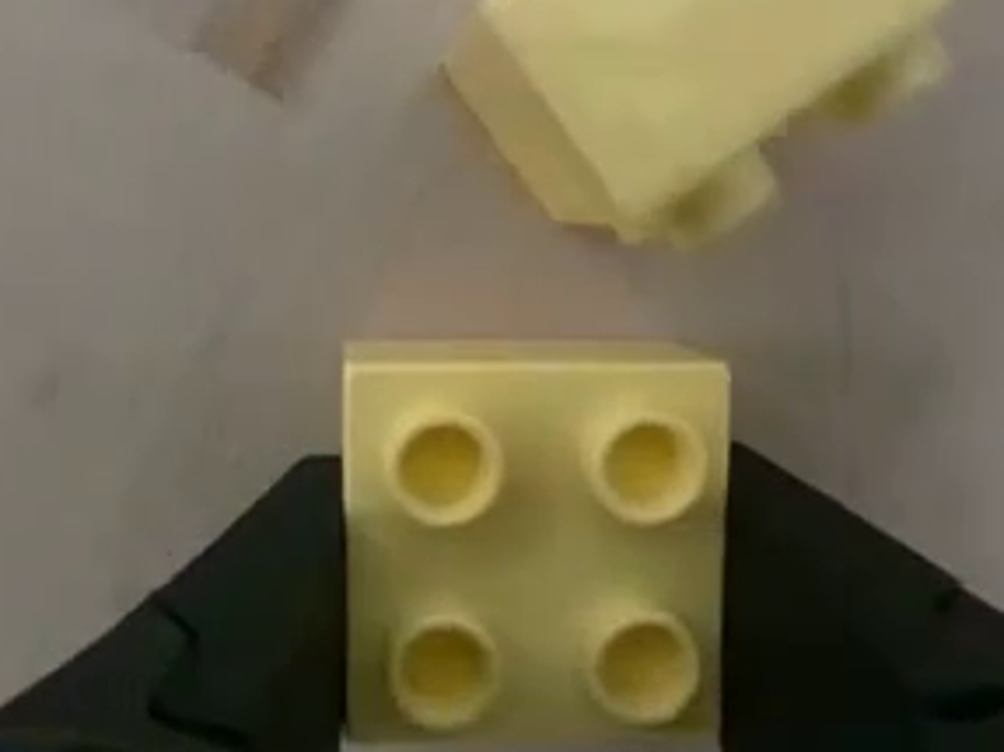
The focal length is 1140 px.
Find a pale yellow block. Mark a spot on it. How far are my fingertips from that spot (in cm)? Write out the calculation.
Where the fingertips would meet: at (510, 499), depth ≈ 11.0 cm
Pale yellow block: at (533, 578), depth ≈ 8.7 cm
Ahead = object depth - fingertip depth = 8.7 - 11.0 = -2.3 cm
Right of the fingertips ≈ 0.0 cm
Down from the fingertips ≈ 0.2 cm
Distance = √(ahead² + right² + down²) = √((-2.3)² + 0.0² + 0.2²) = 2.3 cm
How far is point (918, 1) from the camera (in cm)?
7.4
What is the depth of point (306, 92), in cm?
10.3
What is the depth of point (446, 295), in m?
0.106
